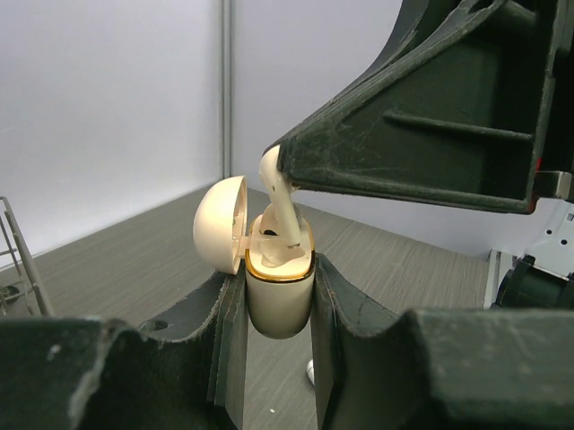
For the surface at <183, 252> versus the surface at <178, 65>, closer to the camera is the surface at <183, 252>.
The distance from the camera to the surface at <482, 226> is 74.1 centimeters.
The estimated distance from the surface at <358, 312> to the surface at <383, 43> is 75.4 centimeters.
The surface at <383, 43> appears at a camera distance of 71.2 centimeters.
